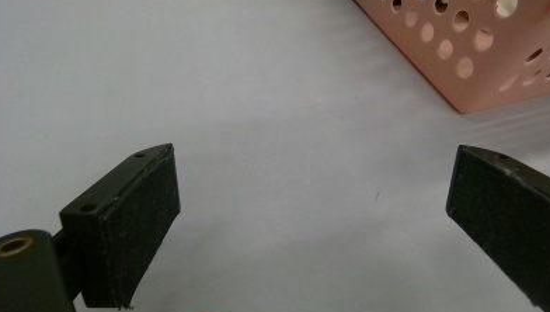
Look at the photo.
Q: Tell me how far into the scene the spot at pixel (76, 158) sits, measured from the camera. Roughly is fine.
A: 146 millimetres
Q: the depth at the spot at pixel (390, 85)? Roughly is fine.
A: 188 millimetres
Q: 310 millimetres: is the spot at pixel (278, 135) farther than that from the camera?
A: No
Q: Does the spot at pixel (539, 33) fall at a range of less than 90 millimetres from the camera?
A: No
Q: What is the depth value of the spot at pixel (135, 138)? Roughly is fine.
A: 155 millimetres
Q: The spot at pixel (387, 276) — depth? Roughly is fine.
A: 120 millimetres
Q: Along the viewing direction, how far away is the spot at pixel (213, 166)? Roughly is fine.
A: 147 millimetres
